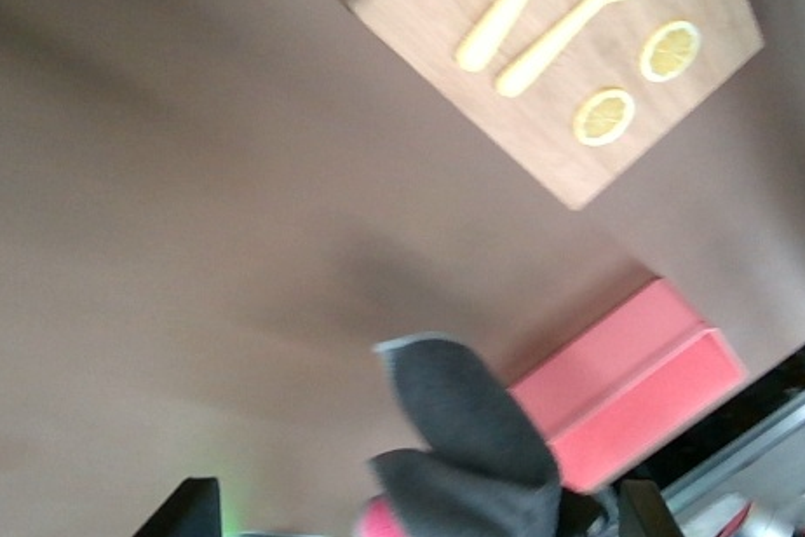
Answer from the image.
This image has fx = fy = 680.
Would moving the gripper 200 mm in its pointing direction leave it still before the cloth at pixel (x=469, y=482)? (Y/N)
Y
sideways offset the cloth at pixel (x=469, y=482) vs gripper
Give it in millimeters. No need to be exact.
13 mm right
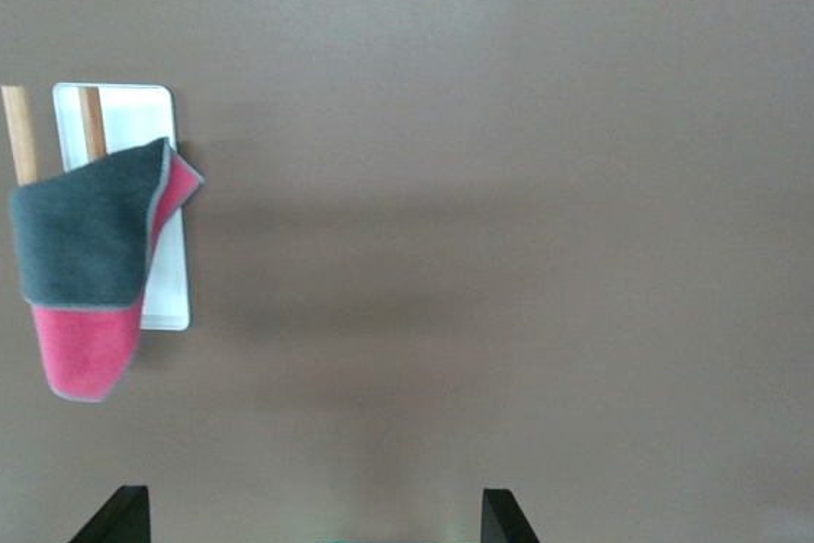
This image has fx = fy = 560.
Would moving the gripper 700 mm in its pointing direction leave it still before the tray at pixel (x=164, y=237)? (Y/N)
N
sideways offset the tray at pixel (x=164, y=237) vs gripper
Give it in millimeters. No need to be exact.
174 mm left
